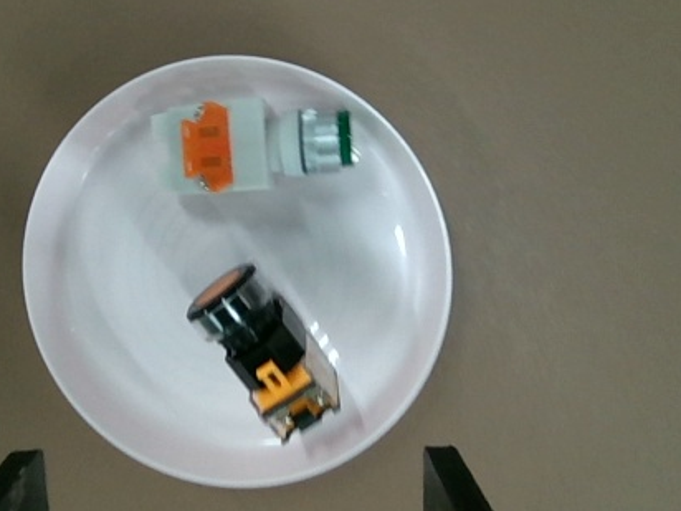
<question>I'd like the distance from the camera to pixel x=240, y=237.</question>
<answer>The camera is 28 cm from pixel x=240, y=237.</answer>
<question>What's the depth of the switch seen at x=240, y=149 in this frame?</question>
<answer>It's about 25 cm away.</answer>
<question>Guess how far pixel x=357, y=367 is from the lens.</question>
<answer>About 29 cm.</answer>
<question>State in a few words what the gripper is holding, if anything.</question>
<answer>Nothing; it's empty.</answer>
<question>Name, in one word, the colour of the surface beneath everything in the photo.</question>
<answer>Brown</answer>
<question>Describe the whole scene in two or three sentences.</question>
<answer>A round white plate sits on a plain brown surface, with two push-button switches lying on it. The upper one has a pale body with an orange part and a green-rimmed end, while the lower one is mostly black with a yellow-orange part and a reddish button. Two dark gripper fingertips show at the bottom edge of the photo.</answer>
